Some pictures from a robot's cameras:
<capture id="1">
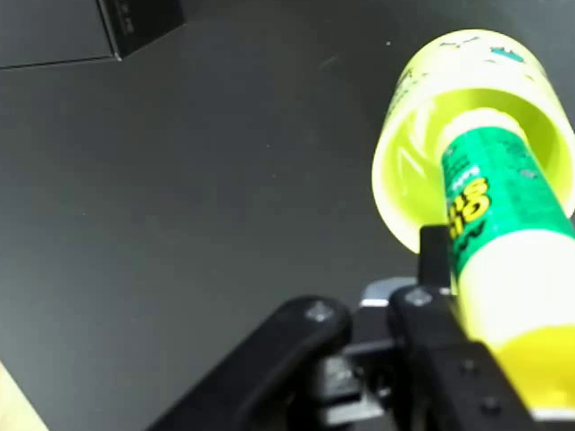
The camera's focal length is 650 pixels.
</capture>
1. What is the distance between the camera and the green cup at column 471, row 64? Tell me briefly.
Estimated at 25.2cm.
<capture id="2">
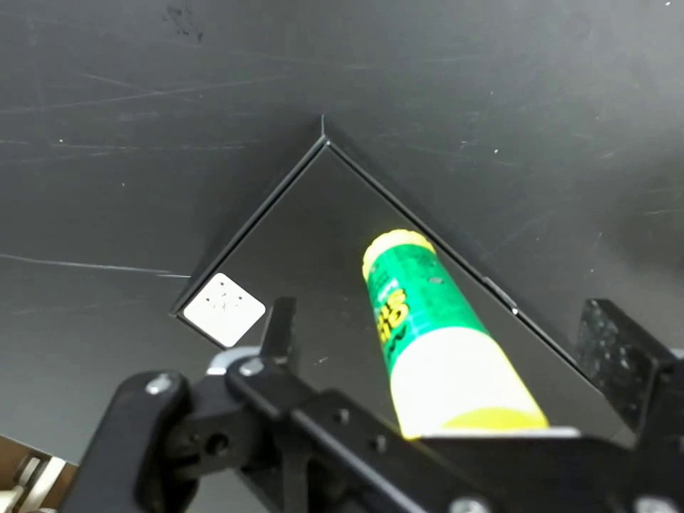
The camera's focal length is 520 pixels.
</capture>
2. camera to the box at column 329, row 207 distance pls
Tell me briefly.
Its depth is about 20.5cm.
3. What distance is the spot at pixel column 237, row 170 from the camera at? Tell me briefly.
It's roughly 27.5cm from the lens.
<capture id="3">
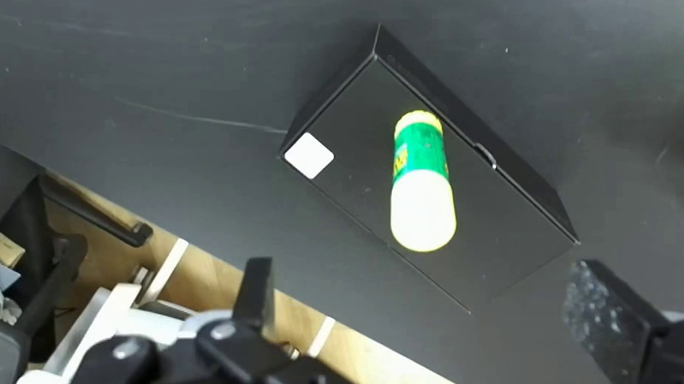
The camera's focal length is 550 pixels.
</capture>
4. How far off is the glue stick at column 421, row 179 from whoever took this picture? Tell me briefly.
Its depth is about 27.4cm.
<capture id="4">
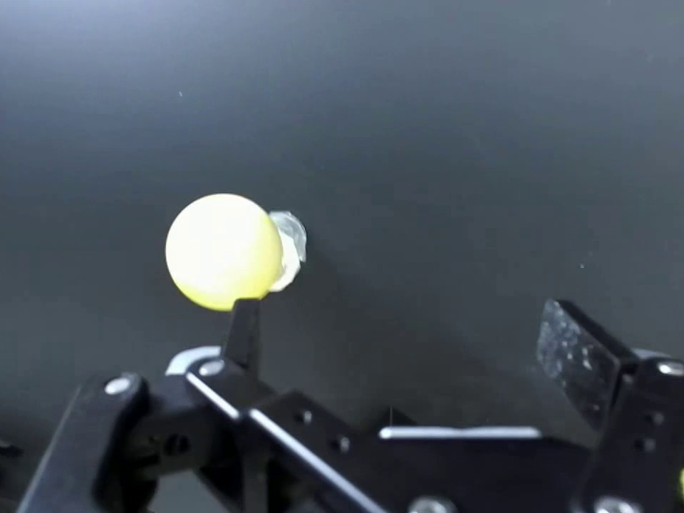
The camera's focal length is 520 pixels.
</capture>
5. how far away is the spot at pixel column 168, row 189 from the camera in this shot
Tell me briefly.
Its depth is about 47.8cm.
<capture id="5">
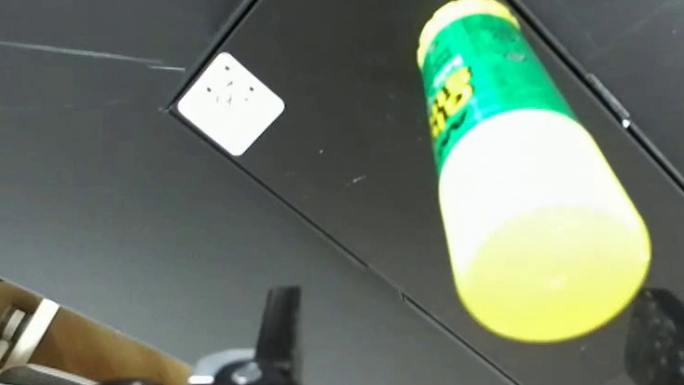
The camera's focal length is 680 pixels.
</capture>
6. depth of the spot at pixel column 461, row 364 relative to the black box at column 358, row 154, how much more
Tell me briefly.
Roughly 14.6cm.
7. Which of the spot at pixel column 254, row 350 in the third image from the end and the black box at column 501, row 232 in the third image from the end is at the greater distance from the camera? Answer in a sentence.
The black box at column 501, row 232 in the third image from the end is deeper.
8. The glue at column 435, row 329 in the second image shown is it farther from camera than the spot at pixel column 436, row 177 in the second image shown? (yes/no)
No.
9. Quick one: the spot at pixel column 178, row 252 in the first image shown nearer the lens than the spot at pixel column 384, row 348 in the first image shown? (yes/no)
No.
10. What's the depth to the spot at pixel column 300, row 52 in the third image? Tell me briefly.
Roughly 42.0cm from the viewpoint.
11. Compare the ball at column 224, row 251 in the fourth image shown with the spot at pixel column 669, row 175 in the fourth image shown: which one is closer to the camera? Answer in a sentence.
The ball at column 224, row 251 in the fourth image shown is closest.
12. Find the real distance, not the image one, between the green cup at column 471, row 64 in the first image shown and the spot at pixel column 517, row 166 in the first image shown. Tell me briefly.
Around 9.9cm, point to point.
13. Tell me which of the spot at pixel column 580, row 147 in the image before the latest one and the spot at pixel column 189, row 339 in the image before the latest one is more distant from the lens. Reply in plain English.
The spot at pixel column 189, row 339 in the image before the latest one, I'd say.
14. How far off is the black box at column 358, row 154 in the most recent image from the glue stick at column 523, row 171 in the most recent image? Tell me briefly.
Around 11.6cm, point to point.
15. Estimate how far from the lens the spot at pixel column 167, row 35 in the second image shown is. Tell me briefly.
Looks like 25.2cm.
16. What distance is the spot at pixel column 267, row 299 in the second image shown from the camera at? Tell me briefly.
About 21.9cm from the camera.
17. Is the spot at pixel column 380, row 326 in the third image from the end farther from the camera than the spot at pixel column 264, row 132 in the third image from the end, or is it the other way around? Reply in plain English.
The spot at pixel column 380, row 326 in the third image from the end.
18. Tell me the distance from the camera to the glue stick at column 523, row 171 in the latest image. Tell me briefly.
Somewhere near 11.2cm.
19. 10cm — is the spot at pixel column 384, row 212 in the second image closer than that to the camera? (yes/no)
No.
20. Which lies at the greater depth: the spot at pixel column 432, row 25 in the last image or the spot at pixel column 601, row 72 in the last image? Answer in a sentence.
It would be the spot at pixel column 601, row 72 in the last image.
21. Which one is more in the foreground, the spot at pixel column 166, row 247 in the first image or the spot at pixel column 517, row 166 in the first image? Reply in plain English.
Looks like the spot at pixel column 517, row 166 in the first image.
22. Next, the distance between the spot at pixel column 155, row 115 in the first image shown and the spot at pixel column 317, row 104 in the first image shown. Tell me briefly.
9.5cm
